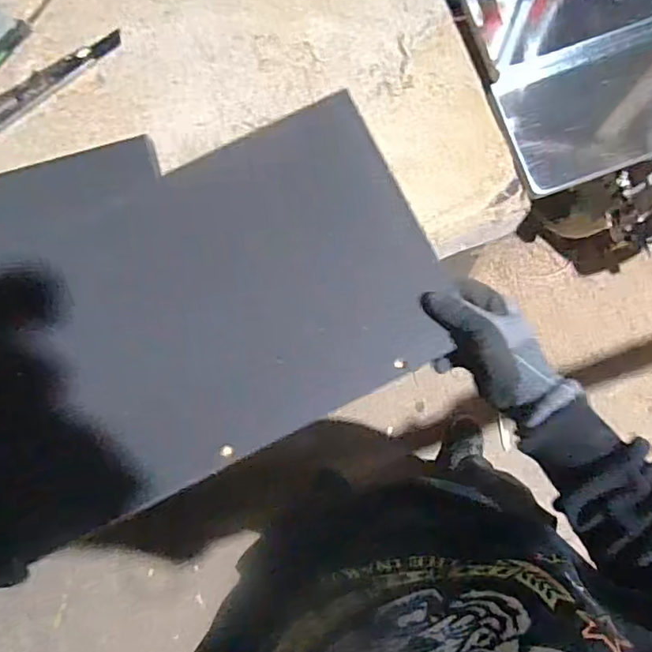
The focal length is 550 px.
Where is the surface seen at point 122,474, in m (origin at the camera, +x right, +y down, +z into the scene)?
(-0.211, 0.157, 0.589)

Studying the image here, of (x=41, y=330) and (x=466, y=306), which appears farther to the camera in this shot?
(x=41, y=330)

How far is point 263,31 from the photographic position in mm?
646

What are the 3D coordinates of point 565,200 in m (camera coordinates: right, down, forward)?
(0.637, -0.328, 1.434)

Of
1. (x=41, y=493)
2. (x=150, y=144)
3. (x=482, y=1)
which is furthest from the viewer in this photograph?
(x=482, y=1)

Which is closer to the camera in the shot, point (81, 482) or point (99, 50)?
point (81, 482)

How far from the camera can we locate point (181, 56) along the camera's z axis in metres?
0.653

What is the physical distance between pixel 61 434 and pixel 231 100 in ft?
1.290

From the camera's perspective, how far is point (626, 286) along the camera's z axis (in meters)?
1.506

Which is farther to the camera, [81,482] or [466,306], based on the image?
[81,482]

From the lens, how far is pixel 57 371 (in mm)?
570

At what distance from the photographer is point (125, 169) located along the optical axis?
59.2cm

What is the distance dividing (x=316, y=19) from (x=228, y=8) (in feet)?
0.324

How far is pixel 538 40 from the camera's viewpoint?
3.174 feet

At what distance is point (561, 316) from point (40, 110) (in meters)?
1.369

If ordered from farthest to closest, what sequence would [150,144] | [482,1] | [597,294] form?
[597,294]
[482,1]
[150,144]

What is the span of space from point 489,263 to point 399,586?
1.310 m

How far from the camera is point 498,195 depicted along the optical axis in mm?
595

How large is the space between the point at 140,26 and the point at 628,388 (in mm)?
1477

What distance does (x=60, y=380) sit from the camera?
573 mm

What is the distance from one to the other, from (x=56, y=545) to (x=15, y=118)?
45.5cm

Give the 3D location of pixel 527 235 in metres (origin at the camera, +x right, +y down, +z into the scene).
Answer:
(0.580, -0.255, 1.550)

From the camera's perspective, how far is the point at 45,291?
0.578m
